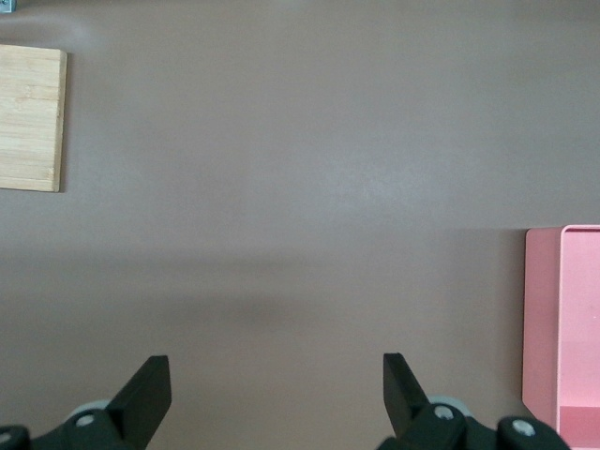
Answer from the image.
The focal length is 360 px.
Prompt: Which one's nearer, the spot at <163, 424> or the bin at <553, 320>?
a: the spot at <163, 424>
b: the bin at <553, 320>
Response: b

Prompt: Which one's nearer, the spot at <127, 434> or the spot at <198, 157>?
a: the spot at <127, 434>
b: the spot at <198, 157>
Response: a

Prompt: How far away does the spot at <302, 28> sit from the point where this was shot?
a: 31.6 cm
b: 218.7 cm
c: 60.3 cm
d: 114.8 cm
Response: c

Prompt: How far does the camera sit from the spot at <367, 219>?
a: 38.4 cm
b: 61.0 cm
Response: b

